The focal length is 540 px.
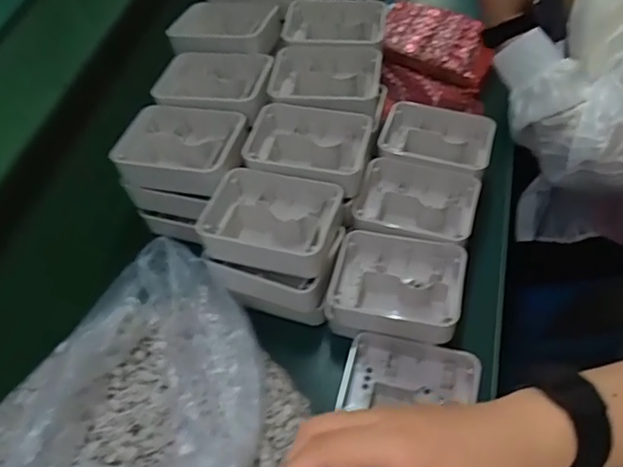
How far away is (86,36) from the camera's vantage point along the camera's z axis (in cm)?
112.3

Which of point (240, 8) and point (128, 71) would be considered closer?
point (240, 8)

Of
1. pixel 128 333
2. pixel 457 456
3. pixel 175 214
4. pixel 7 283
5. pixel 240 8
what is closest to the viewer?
pixel 457 456

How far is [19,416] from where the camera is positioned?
523 millimetres

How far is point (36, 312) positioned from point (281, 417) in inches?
36.49

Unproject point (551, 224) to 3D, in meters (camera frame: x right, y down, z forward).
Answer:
(0.379, -0.015, 0.837)

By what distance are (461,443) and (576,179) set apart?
1.698 feet

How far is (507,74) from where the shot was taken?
673 millimetres

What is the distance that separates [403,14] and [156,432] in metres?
0.678

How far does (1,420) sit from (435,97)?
0.631 meters

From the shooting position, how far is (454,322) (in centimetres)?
50.8

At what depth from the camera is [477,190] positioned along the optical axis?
1.953 ft

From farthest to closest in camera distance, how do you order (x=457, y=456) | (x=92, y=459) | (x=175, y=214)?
(x=175, y=214) > (x=92, y=459) > (x=457, y=456)

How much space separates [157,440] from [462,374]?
11.92 inches

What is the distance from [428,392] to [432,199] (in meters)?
0.221

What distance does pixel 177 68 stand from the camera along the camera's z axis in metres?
0.673

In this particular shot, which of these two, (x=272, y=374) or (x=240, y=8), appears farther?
(x=240, y=8)

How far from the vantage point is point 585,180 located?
66.7 centimetres

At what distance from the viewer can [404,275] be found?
0.597m

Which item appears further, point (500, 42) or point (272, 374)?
point (500, 42)

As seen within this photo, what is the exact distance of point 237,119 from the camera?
24.48 inches

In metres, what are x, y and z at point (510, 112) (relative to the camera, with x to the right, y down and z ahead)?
(0.263, -0.159, 0.702)

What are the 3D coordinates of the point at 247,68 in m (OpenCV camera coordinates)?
(-0.079, -0.207, 0.685)
